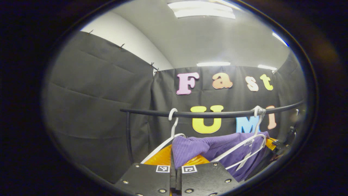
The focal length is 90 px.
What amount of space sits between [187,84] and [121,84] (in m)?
0.767

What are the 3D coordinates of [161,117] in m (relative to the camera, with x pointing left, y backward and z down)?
(0.146, -0.948, 0.239)

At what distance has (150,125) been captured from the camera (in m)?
0.960

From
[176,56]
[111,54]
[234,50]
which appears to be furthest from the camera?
[176,56]

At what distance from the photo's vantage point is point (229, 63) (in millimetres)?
2117

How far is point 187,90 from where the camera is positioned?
3.321ft

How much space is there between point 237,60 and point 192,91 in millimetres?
2245

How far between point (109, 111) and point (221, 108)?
41.64 inches

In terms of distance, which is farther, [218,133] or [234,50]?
[234,50]

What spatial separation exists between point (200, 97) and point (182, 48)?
6.453 ft

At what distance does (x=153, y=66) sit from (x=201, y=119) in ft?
4.011

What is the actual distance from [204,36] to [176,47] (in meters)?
0.882

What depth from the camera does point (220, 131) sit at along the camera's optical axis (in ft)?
2.199

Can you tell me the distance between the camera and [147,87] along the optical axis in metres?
1.134

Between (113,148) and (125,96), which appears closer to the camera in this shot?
(113,148)

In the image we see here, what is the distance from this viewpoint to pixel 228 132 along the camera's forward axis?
24.92 inches

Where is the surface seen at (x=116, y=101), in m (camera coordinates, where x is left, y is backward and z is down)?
(0.564, -0.709, 0.023)

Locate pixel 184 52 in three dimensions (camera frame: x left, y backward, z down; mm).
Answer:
(-299, -2217, -1570)

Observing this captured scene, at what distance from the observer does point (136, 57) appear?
1.027 m

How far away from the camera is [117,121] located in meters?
0.680

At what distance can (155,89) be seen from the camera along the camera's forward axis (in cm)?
114.5

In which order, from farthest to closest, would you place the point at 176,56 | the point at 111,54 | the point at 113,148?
the point at 176,56 → the point at 111,54 → the point at 113,148

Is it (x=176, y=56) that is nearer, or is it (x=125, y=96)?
(x=125, y=96)
